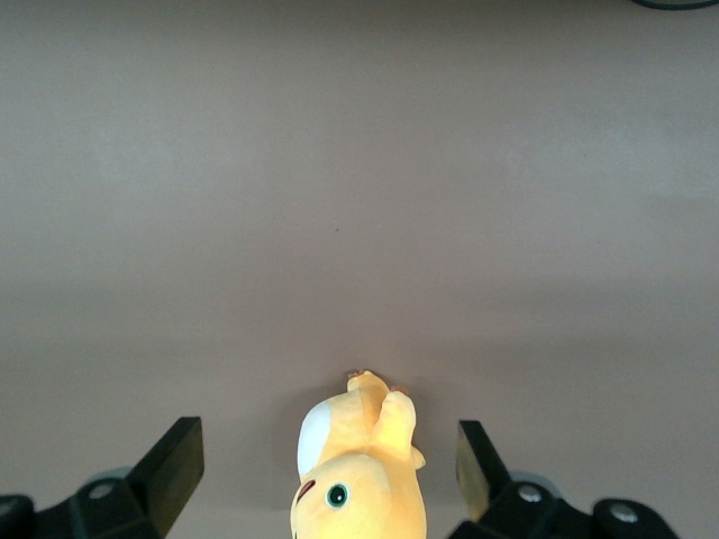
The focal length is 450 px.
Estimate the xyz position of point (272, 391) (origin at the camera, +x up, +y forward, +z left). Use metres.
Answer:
(-0.155, 0.551, 0.116)

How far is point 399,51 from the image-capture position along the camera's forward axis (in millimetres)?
503

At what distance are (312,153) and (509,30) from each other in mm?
258

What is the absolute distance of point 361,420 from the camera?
49.9 centimetres

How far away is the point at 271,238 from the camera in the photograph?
20.83 inches

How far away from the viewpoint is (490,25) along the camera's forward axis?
0.500 metres

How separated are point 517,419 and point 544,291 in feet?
0.534

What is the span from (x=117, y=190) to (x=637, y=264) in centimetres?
62.0

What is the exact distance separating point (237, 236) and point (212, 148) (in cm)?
10.5

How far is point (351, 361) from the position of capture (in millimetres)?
544

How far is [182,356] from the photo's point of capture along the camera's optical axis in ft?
1.804

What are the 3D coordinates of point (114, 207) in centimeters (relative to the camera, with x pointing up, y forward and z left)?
(7.0, 53.2, 30.0)

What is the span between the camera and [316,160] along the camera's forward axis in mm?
517

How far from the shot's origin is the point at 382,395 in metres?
0.540

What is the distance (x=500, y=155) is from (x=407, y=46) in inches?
6.37

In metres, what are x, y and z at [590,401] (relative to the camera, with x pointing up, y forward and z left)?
(-0.166, 0.550, -0.275)

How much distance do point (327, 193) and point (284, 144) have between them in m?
0.075

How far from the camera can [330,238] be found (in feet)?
1.732
